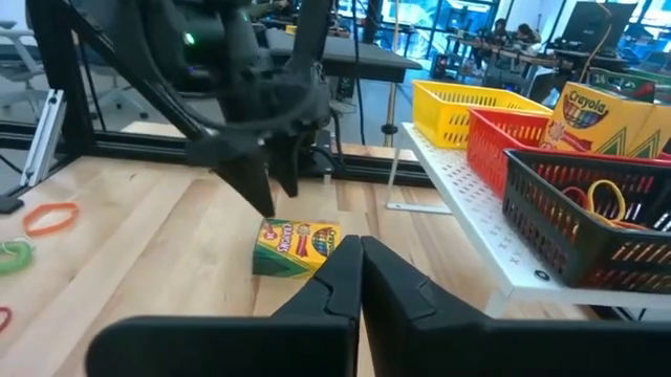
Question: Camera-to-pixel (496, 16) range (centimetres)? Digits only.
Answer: 368.0

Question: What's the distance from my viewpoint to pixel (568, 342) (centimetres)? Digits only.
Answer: 3.4

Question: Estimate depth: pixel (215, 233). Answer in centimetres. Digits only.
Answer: 43.1

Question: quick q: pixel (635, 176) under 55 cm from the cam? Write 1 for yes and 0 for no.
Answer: 1

